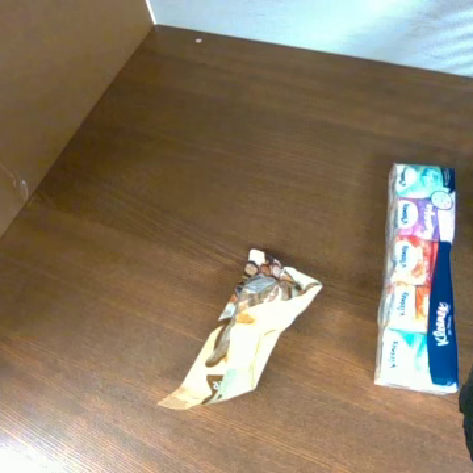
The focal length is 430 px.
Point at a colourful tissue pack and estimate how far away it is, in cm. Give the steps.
Position in the image: (415, 347)
Edges: (384, 277), (451, 280)
Size in pixels = √((451 - 384)² + (280 - 277)²) = 67 px
True size ≈ 6.9 cm
Distance from the camera = focal length · true size / size in pixels = 430 · 6.9 / 67 = 44.3 cm
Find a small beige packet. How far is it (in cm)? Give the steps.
Position in the image: (276, 291)
Edges: (205, 403), (287, 267)
Size in pixels = √((287 - 205)² + (403 - 267)²) = 159 px
True size ≈ 17.6 cm
Distance from the camera = focal length · true size / size in pixels = 430 · 17.6 / 159 = 47.6 cm
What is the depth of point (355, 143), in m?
0.629
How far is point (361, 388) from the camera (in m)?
0.475
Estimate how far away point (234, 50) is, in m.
0.759
